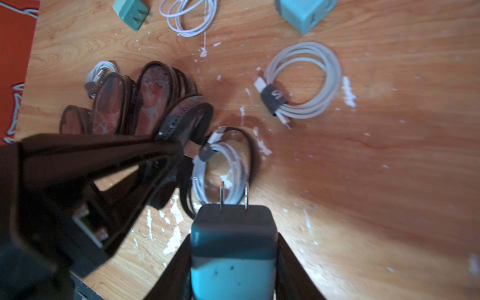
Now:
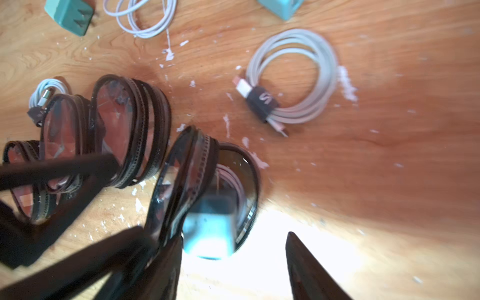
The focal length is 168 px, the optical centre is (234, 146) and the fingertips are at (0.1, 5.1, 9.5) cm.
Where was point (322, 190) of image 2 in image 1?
[315, 180]
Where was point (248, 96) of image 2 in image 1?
[263, 91]
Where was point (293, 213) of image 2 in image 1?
[287, 196]
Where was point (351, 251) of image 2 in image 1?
[334, 236]
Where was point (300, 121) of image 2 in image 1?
[303, 118]
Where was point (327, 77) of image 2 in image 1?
[332, 84]
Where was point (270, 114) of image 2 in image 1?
[278, 108]
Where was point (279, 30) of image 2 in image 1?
[296, 42]
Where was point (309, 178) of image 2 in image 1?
[305, 168]
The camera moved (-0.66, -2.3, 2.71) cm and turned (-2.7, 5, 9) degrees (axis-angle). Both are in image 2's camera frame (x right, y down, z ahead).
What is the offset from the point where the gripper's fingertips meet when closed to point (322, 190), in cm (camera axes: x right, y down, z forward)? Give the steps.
In image 1: (315, 180)
Lens distortion: small
Without the rotation = (315, 180) rotated by (2.7, -5, -9) degrees = (301, 159)
Shift in y = 159 − 190 = -31 px
Pixels from centre = 159 − 146 = 13 px
Depth = (focal length × move down − pixels from centre × move ahead) ÷ shift = (168 × (-2.3) − 13 × 2.71) ÷ (-31) = (-386.4 − 35.23) ÷ (-31) = -421.63 ÷ (-31) = 13.6 cm
Right of the camera ≈ 7.1 cm
Down from the camera ≈ 3.4 cm
From the fingertips = (right, down, depth) − fingertips = (7.1, 3.4, 13.6) − (0.1, 5.1, 9.5) = (7.0, -1.7, 4.1) cm
Between the fingers? no
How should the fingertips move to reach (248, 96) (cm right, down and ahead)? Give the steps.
In image 1: (263, 91)
Lens distortion: small
Without the rotation = (263, 91) rotated by (2.7, -5, -9) degrees = (239, 80)
Shift in y = 80 − 96 = -16 px
Pixels from centre = 80 − 146 = -66 px
Depth = (focal length × move down − pixels from centre × move ahead) ÷ shift = (168 × (-2.3) − (-66) × 2.71) ÷ (-16) = (-386.4 − (-178.86)) ÷ (-16) = -207.54 ÷ (-16) = 13.0 cm
Right of the camera ≈ 1.1 cm
Down from the camera ≈ -3.6 cm
From the fingertips = (right, down, depth) − fingertips = (1.1, -3.6, 13.0) − (0.1, 5.1, 9.5) = (1.0, -8.7, 3.5) cm
Between the fingers? no
